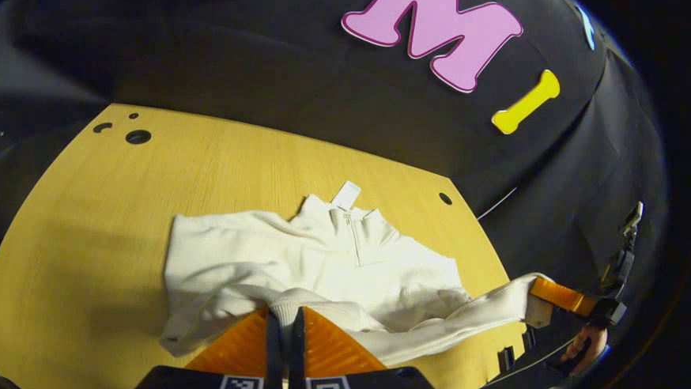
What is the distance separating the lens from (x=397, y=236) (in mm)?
470

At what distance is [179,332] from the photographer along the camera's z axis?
0.614 ft

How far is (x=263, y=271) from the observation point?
295 mm

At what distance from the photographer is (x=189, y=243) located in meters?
0.280

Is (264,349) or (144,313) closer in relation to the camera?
(264,349)

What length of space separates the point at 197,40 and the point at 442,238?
26.90 inches

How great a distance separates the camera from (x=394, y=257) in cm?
44.1

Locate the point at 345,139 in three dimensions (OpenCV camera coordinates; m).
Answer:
(0.005, -0.159, 0.637)

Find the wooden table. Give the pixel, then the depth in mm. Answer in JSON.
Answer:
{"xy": [98, 225], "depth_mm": 229}

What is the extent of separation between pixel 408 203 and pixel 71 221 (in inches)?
26.94

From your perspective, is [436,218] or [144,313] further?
[436,218]

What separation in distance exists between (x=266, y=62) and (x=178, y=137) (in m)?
0.252

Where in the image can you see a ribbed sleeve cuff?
[296, 300]

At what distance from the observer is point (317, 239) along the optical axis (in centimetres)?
38.8

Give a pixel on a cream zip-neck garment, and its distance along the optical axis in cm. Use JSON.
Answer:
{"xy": [335, 257], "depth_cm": 38.0}

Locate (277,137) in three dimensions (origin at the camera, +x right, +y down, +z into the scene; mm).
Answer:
(-158, -155, 573)

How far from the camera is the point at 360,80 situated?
1.506 ft

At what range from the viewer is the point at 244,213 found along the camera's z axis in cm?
35.3

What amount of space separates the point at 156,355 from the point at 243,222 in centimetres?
24.7

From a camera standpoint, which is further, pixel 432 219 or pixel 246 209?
pixel 432 219
